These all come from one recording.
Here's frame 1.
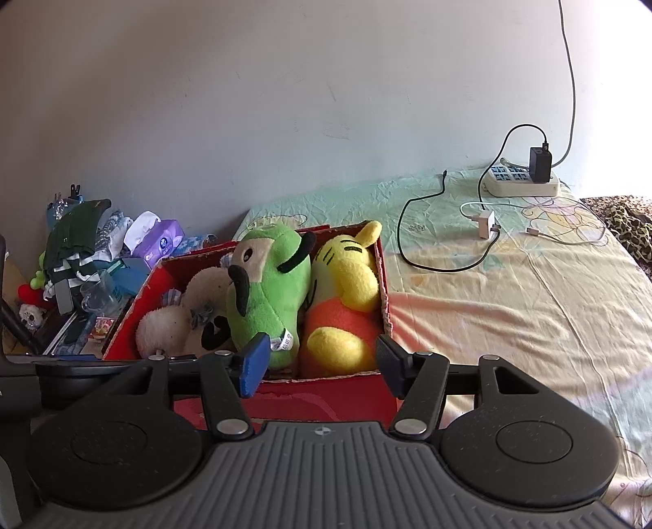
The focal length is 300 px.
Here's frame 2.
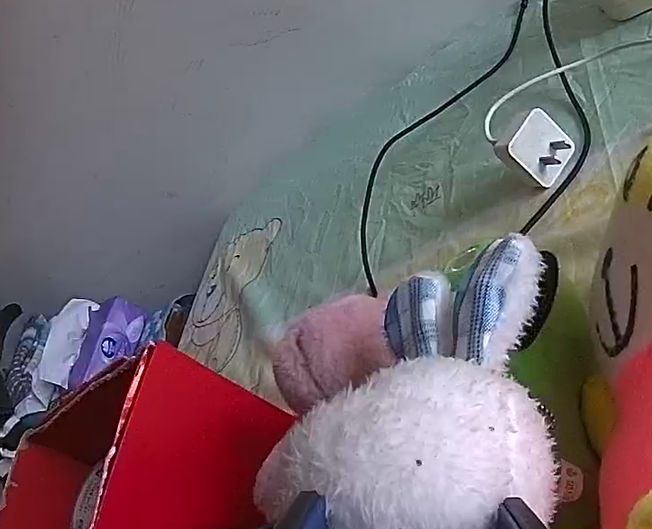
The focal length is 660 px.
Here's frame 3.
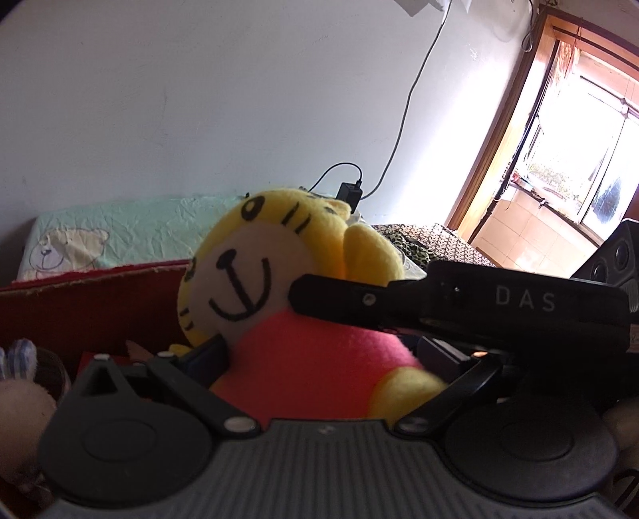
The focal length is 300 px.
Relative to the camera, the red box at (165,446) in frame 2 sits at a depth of 360 mm.
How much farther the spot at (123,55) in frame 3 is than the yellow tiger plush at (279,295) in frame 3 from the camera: 192 mm.
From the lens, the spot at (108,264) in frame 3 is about 354 mm away.
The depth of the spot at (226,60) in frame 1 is 534 mm.
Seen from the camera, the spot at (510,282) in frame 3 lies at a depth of 75 mm.
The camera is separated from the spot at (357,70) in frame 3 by 642 mm.
